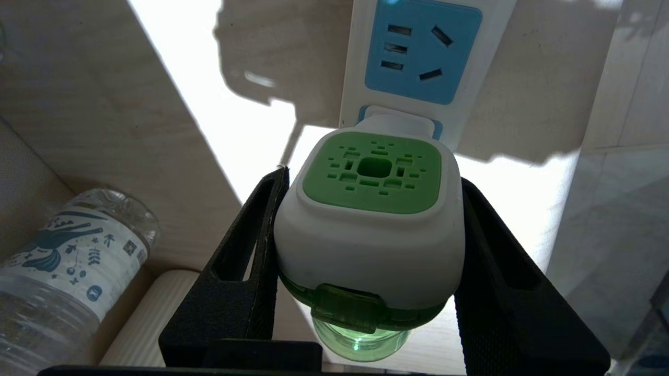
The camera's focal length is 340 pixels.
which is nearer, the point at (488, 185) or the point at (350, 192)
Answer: the point at (350, 192)
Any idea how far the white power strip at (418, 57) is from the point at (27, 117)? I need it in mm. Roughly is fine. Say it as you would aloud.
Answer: two hundred fifty-two millimetres
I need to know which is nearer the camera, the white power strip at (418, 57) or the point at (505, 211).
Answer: the white power strip at (418, 57)
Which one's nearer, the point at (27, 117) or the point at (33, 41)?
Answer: the point at (33, 41)
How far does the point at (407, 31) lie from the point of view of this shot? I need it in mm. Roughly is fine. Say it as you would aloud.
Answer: one hundred eight millimetres
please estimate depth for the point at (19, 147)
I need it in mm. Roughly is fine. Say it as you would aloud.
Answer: two hundred thirty-eight millimetres
